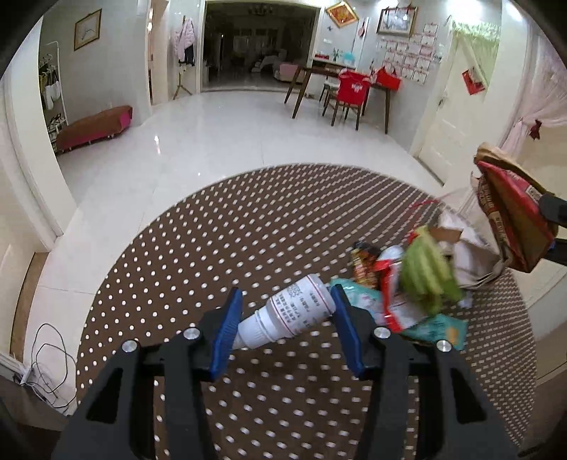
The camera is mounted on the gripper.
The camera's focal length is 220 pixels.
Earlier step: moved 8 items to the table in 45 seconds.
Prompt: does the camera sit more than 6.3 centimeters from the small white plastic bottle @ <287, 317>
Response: Yes.

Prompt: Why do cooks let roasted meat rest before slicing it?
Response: Resting helps the meat hold on to its juices, so less runs out when it is cut.

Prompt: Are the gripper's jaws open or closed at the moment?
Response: The gripper is open, with a clear gap between its two black fingers.

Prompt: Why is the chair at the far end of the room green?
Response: It's actually red.

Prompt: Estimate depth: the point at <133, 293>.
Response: 14.8 centimeters.

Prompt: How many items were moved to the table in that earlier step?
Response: 8 items

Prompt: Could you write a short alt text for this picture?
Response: A black gripper reaches over a polka-dot tabletop with a white container and a pile of colourful items in a bright room.

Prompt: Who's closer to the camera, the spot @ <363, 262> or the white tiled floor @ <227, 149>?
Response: The spot @ <363, 262>.

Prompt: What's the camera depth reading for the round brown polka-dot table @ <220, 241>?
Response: 19.7 centimeters.

